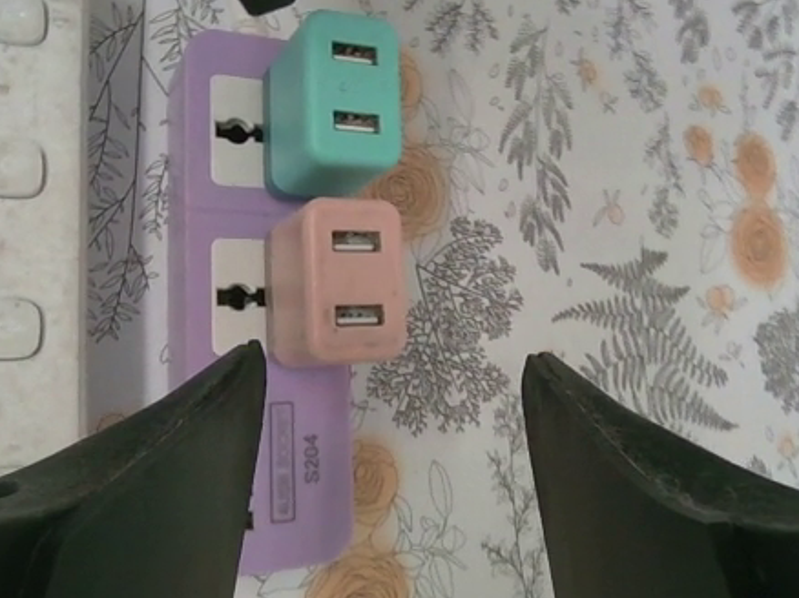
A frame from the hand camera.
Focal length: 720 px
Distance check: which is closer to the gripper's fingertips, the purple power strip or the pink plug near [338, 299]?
The pink plug.
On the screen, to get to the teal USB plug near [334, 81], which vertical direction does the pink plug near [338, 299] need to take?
Up.
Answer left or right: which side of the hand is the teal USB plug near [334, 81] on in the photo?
Left.
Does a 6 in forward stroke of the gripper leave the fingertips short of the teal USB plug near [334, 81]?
No.
